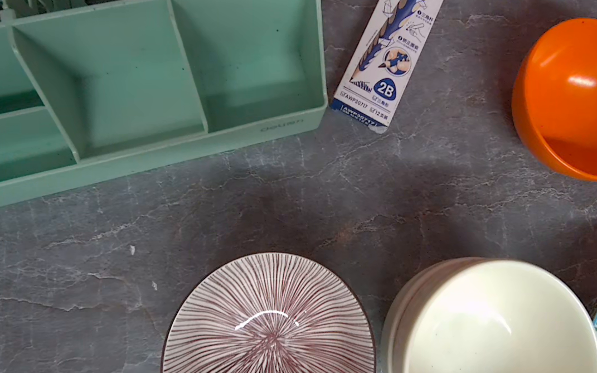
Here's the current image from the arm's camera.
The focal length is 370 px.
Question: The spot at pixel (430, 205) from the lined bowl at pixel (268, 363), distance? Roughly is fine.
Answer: 16 centimeters

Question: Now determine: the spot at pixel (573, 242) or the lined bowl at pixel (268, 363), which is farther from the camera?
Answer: the spot at pixel (573, 242)

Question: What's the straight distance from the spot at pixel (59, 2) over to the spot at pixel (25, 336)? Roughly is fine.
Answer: 21 centimeters

